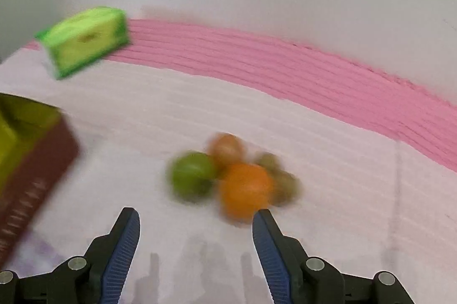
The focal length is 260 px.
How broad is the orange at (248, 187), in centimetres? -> My estimate is 3.8 cm.
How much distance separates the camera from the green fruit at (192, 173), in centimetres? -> 18.3 cm.
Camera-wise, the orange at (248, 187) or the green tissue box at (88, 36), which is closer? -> That would be the orange.
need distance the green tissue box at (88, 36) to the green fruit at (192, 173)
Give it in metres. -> Looks like 0.274 m.
